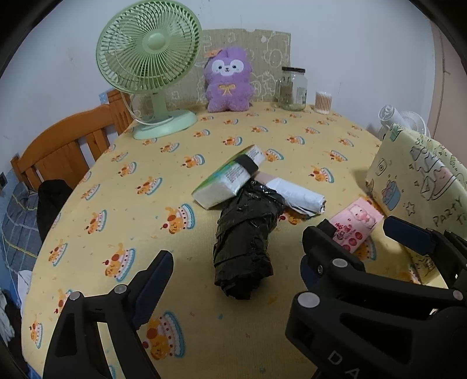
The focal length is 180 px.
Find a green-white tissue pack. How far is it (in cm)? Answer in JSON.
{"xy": [230, 181], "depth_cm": 15.3}
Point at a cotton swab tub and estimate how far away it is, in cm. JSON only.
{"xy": [322, 102], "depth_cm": 46.1}
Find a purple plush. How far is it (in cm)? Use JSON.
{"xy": [228, 81], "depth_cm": 41.5}
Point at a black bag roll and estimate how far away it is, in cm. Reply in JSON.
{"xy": [245, 236], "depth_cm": 12.5}
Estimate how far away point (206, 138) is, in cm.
32.7
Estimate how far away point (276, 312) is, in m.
0.110
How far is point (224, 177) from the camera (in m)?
0.153
